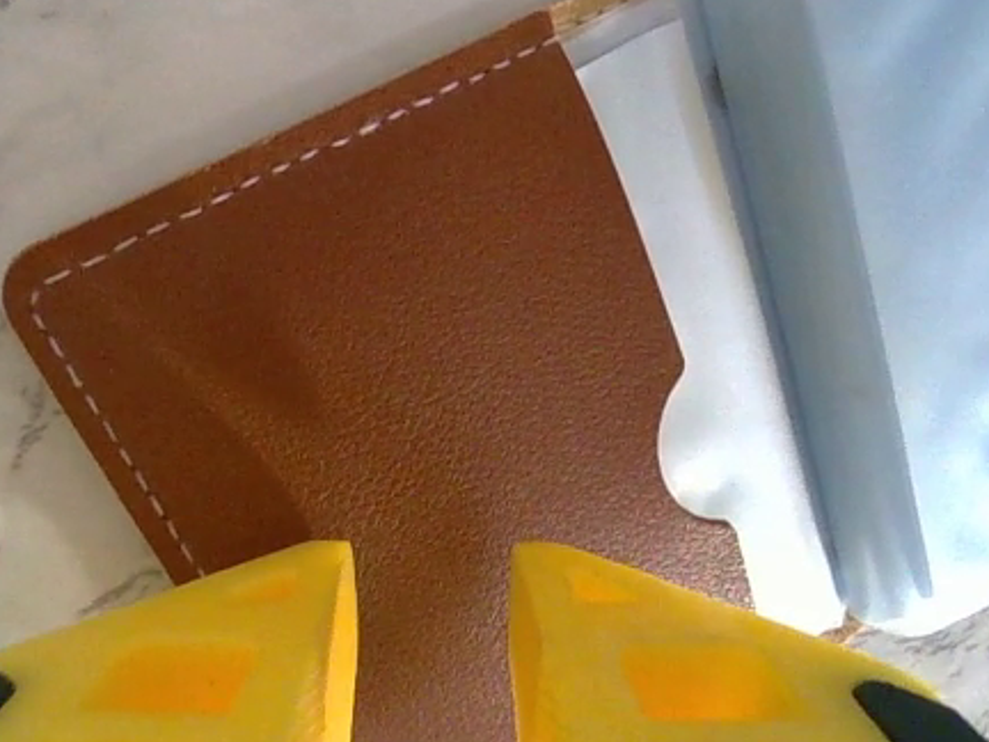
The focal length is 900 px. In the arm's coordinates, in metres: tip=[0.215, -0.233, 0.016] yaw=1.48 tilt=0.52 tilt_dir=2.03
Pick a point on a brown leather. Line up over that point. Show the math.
Brown leather: pixel (383, 317)
Where the gripper would land: (434, 589)
Gap right in the image ≈ -0.005 m
Gap up in the image ≈ 0.030 m
Image right, in the arm's axes = (cos(yaw), sin(yaw)) = (cos(1.48), sin(1.48)) = (0.091, 0.996)
Image up, in the arm's axes = (-sin(yaw), cos(yaw)) = (-0.996, 0.091)
Move = gap right * image right + gap up * image up = -0.005 * (0.091, 0.996) + 0.030 * (-0.996, 0.091) = (-0.030, -0.002) m
Target = tip + move = (0.215, -0.233) + (-0.030, -0.002) = (0.185, -0.235) m
Distance to move = sqrt((-0.030)^2 + (-0.002)^2) = 0.030 m
Lined up before the move (within 0.02 m)? 0.030 >= 0.02, so no
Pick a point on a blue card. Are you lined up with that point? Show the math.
Blue card: pixel (976, 175)
Where the gripper would land: (434, 589)
Gap right in the image ≈ 0.062 m
Gap up in the image ≈ 0.043 m
Image right, in the arm's axes = (cos(yaw), sin(yaw)) = (cos(1.48), sin(1.48)) = (0.091, 0.996)
Image up, in the arm's axes = (-sin(yaw), cos(yaw)) = (-0.996, 0.091)
Move = gap right * image right + gap up * image up = 0.062 * (0.091, 0.996) + 0.043 * (-0.996, 0.091) = (-0.037, 0.066) m
Target = tip + move = (0.215, -0.233) + (-0.037, 0.066) = (0.178, -0.167) m
Distance to move = sqrt((-0.037)^2 + 0.066^2) = 0.076 m
Lined up (within 0.02 m)? 0.076 >= 0.02, so no
